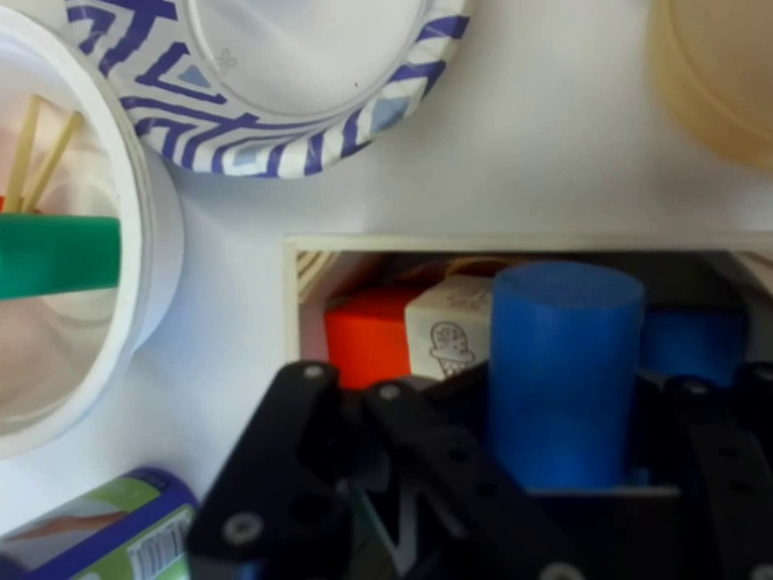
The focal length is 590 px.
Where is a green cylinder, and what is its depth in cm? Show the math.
Pixel: (8, 256)
Edge pixels: (26, 214), (26, 296)
Size in the image = 296 - 214 = 82 px
Physical size ~ 2.8 cm
Depth = focal length * physical size / size in the image = 590 * 2.8 / 82 = 20.1 cm
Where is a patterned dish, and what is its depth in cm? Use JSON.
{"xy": [216, 134], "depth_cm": 20.6}
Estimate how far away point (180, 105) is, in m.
0.213
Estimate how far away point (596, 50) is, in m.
0.195
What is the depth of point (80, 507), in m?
0.219
